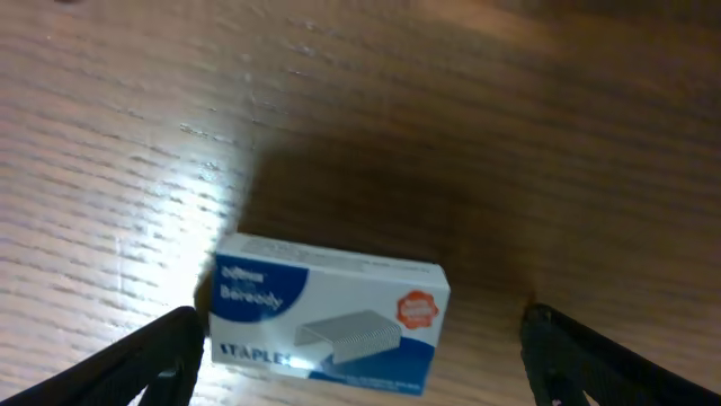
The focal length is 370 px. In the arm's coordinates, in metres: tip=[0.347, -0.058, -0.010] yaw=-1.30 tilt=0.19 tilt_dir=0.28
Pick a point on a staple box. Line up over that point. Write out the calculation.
Staple box: pixel (328, 321)
Going straight down, the gripper lands at: (356, 335)
Gap right in the image ≈ -0.006 m
Gap up in the image ≈ 0.012 m
Image right, in the arm's axes = (cos(yaw), sin(yaw)) = (cos(-1.30), sin(-1.30)) = (0.267, -0.964)
Image up, in the arm's axes = (-sin(yaw), cos(yaw)) = (0.964, 0.267)
Move = gap right × image right + gap up × image up = -0.006 × (0.267, -0.964) + 0.012 × (0.964, 0.267) = (0.010, 0.009) m
Target = tip + move = (0.347, -0.058) + (0.010, 0.009) = (0.357, -0.049) m
Length of the move = √(0.010² + 0.009²) = 0.013 m
Lined up before moving (within 0.02 m)? 0.013 < 0.02, so yes
